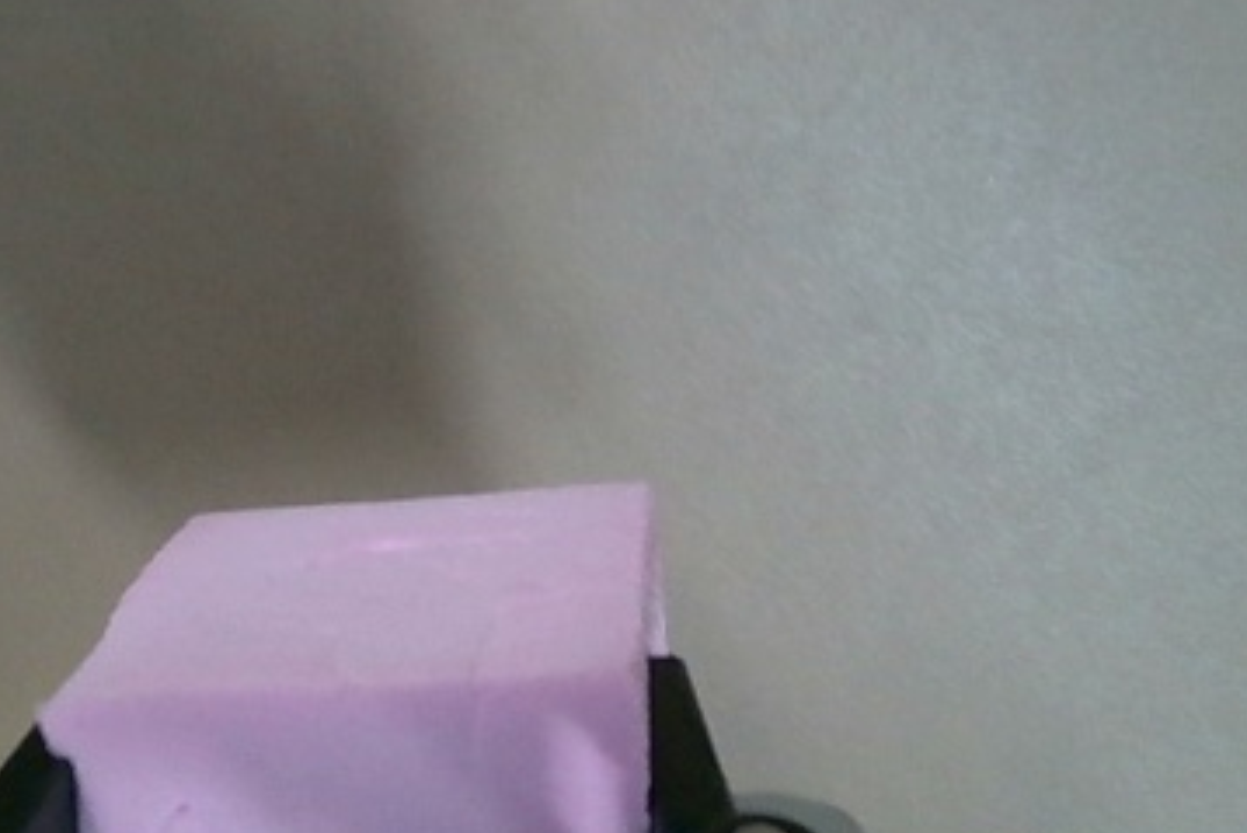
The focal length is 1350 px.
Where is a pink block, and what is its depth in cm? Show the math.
Location: (346, 726)
Edges: (74, 766), (646, 766)
Size in pixels = 646 - 74 = 572 px
Actual size ≈ 5.6 cm
Depth = focal length · actual size / size in pixels = 1350 · 5.6 / 572 = 13.2 cm
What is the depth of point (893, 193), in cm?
25.6
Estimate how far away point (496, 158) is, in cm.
25.8
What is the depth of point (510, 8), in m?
0.253
